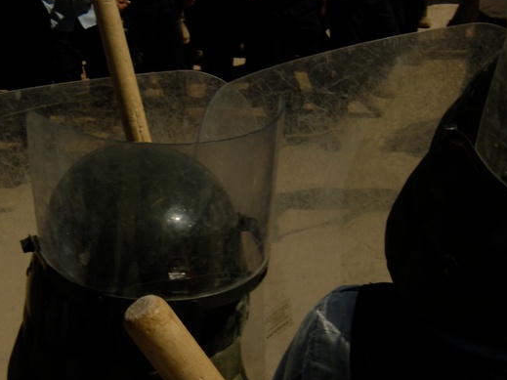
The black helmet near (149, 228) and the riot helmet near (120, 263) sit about 4.8 centimetres from each other.
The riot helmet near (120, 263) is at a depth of 102.9 centimetres.
